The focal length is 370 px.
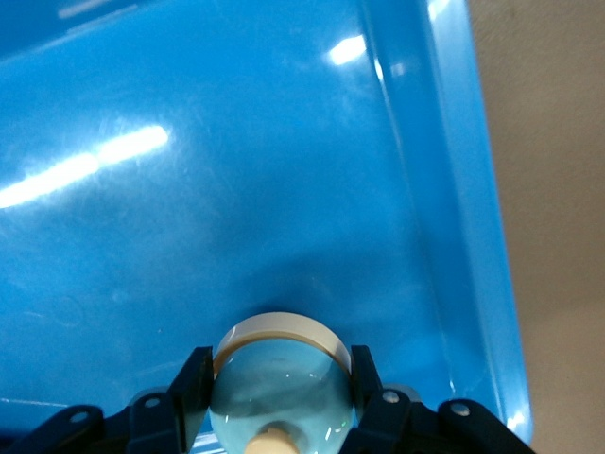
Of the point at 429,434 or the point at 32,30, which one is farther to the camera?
the point at 32,30

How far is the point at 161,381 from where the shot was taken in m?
0.193

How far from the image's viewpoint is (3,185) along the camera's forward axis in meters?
0.160

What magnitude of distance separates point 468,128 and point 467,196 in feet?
0.076

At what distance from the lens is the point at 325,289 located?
0.561 ft

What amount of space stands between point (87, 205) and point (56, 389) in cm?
11.1

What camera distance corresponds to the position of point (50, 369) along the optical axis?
19.3 cm

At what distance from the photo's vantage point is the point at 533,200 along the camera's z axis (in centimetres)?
15.9

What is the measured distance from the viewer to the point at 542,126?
0.487 feet

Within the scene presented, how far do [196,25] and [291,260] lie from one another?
0.336ft

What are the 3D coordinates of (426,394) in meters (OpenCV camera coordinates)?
(0.063, 0.086, 0.188)

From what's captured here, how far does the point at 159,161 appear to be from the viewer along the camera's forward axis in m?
0.155

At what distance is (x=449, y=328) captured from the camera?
16.8 centimetres

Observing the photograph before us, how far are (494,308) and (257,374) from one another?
0.306ft

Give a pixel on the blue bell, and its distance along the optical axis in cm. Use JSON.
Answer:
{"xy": [283, 379], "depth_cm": 13.2}

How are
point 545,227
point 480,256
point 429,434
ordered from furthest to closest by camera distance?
1. point 545,227
2. point 480,256
3. point 429,434

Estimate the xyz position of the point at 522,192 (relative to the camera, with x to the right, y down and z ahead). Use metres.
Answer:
(0.094, -0.016, 0.157)

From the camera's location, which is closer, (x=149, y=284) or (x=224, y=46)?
(x=224, y=46)
